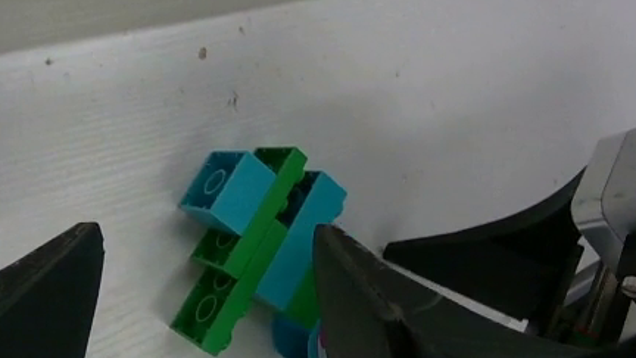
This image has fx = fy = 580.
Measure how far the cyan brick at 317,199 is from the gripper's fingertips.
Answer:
Looks like 12.1 cm.
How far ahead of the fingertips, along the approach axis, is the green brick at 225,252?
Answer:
4.8 cm along the approach axis.
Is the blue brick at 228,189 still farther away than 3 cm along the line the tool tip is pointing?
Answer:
yes
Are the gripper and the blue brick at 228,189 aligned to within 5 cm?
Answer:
no
